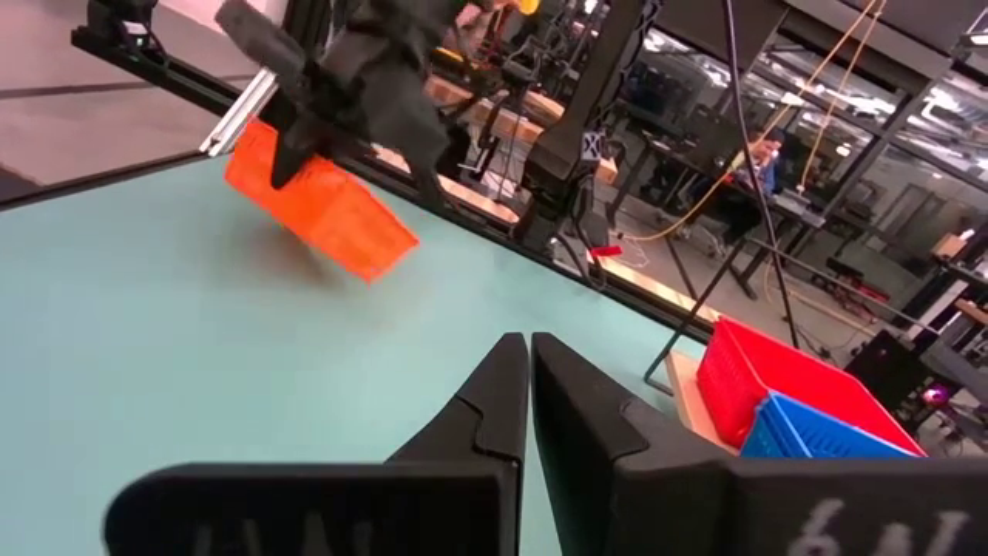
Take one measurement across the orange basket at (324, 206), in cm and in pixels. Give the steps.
True size ≈ 15.2 cm
Edge pixels: (237, 145), (400, 257)
Apparent size = √((400 − 237)² + (257 − 145)²) = 198 px
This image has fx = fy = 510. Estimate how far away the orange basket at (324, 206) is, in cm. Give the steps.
Distance from the camera = focal length × true size / apparent size = 510 × 15.2 / 198 = 39.2 cm
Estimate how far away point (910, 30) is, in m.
3.084
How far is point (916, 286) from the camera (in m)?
3.254
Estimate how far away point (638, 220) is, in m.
3.595
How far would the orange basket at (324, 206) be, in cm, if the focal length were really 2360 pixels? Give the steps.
Distance from the camera = focal length × true size / apparent size = 2360 × 15.2 / 198 = 181.2 cm
